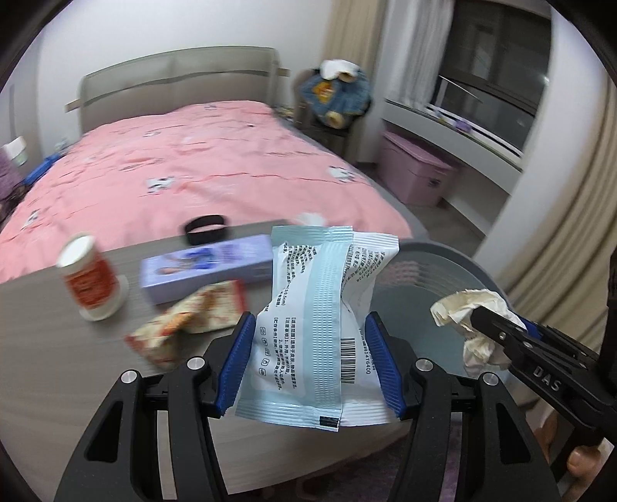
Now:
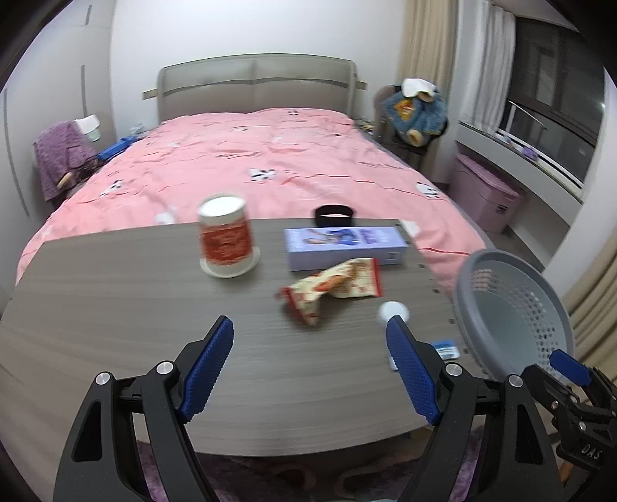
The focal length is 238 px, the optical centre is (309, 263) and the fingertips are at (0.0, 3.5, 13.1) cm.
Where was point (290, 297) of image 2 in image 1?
[133, 345]
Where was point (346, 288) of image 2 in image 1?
[202, 321]
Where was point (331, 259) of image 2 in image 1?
[187, 288]
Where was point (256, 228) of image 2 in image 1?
[129, 256]
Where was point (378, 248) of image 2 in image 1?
[240, 267]
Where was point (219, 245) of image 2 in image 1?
[79, 292]
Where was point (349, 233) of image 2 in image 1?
[208, 254]
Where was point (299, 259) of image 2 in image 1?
[154, 294]
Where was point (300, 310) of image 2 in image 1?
[149, 356]
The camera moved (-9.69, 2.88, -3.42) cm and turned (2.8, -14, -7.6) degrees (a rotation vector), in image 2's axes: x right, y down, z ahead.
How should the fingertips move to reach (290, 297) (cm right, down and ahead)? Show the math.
In image 1: (133, 345)
Lens distortion: too large to triangulate
Estimated depth ≈ 21.6 cm
Right of the camera = (x - centre x) × depth / focal length = (290 - 309) × 21.6 / 238 = -1.7 cm
Down from the camera = (y - centre y) × depth / focal length = (297 - 263) × 21.6 / 238 = 3.1 cm
Offset = (right, down, depth) - fingertips = (-1.7, 3.1, 21.6) - (0.0, 3.5, 13.1) = (-1.7, -0.4, 8.5) cm
If I closed now, would that point be between the fingertips? no
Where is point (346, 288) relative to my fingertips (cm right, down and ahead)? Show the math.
In image 1: (202, 321)
Lens distortion: too large to triangulate
Estimated depth ≈ 25.9 cm
Right of the camera = (x - centre x) × depth / focal length = (346 - 309) × 25.9 / 238 = 4.0 cm
Down from the camera = (y - centre y) × depth / focal length = (288 - 263) × 25.9 / 238 = 2.7 cm
Offset = (right, down, depth) - fingertips = (4.0, 2.7, 25.9) - (0.0, 3.5, 13.1) = (4.0, -0.8, 12.8) cm
If I closed now, would that point be between the fingertips? no
